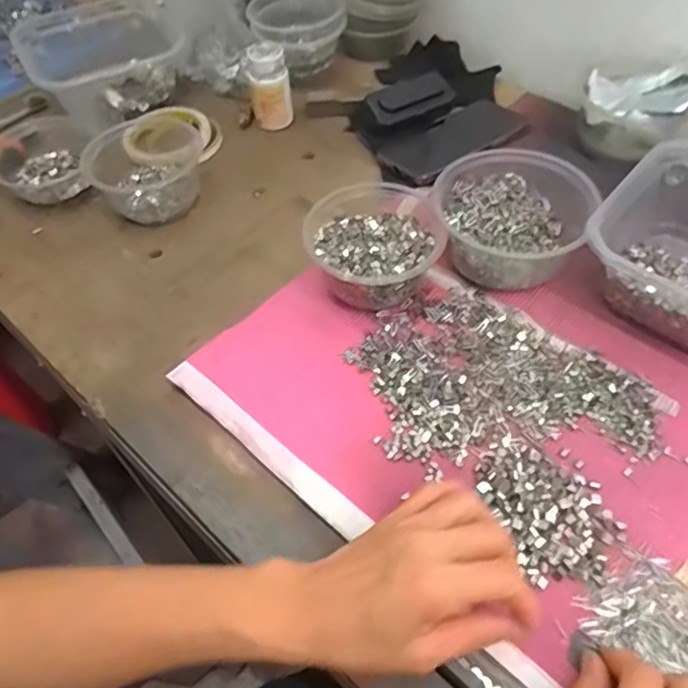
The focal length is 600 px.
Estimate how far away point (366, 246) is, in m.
0.49
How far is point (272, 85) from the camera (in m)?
0.66
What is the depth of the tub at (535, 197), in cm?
53.1
